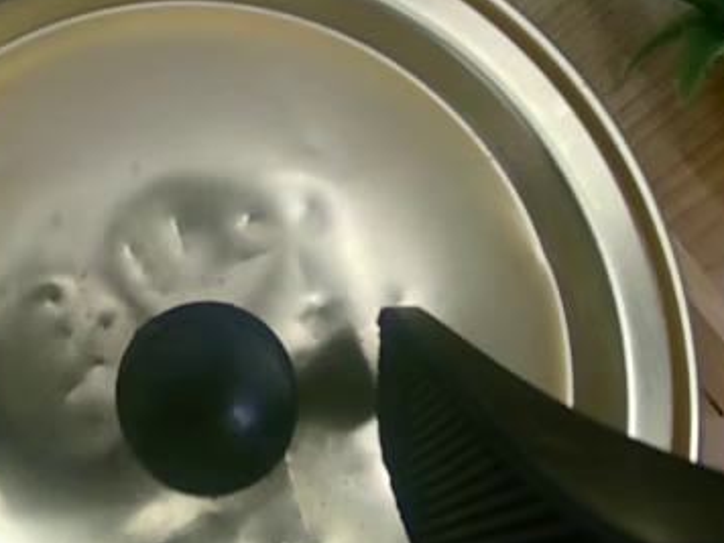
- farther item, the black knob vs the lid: the lid
